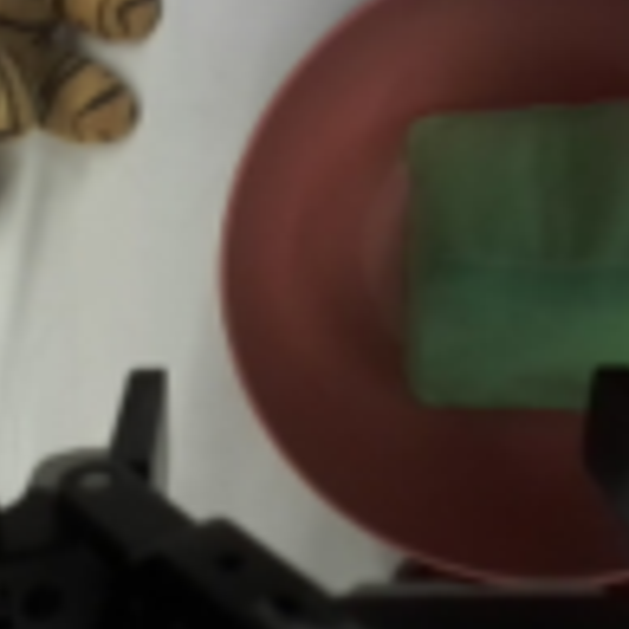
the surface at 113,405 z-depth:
0.299 m
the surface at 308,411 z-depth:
0.248 m
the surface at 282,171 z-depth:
0.237 m
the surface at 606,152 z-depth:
0.237 m
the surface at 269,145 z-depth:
0.224 m
